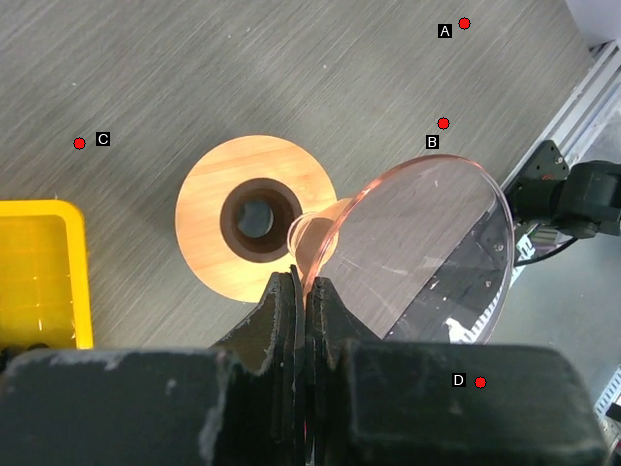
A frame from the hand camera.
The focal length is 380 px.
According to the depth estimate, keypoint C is 34.7 cm from the camera.
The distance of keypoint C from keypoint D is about 40.1 cm.
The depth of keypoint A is 49.5 cm.
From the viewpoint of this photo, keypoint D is 3.2 cm away.
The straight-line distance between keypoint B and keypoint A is 13.4 cm.
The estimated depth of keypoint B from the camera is 49.9 cm.
